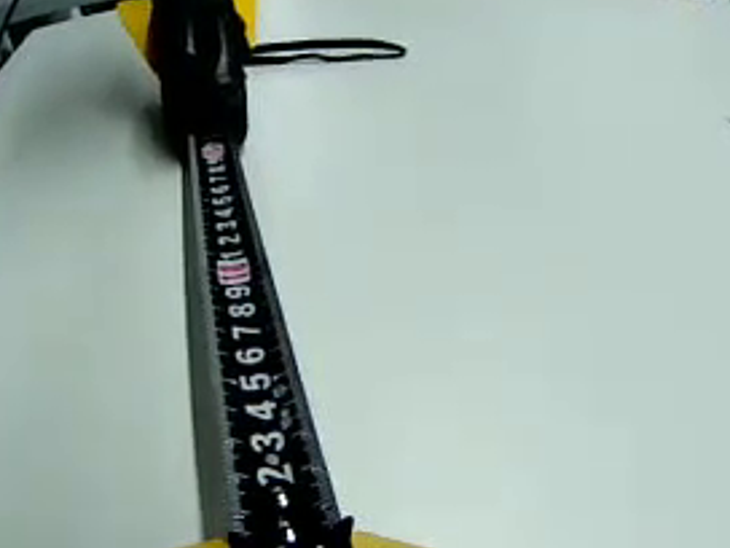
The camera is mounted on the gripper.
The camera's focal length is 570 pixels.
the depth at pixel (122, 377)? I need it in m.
Looks like 0.177 metres.

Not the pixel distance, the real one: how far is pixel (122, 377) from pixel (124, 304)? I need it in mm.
About 36 millimetres.

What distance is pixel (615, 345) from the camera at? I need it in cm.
It's 19.3 centimetres away.

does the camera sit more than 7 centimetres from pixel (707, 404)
yes

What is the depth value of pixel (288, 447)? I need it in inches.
Its depth is about 5.3 inches.

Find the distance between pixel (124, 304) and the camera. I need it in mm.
Around 203 millimetres.

